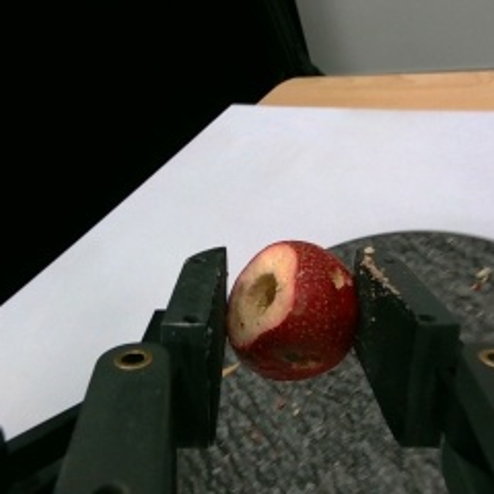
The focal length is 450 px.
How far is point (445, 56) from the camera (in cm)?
125.8
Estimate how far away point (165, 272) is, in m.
0.391
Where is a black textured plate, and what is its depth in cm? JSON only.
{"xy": [305, 441], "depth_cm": 21.8}
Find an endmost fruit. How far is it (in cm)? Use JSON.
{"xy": [291, 307], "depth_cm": 8.8}
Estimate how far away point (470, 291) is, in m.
0.226
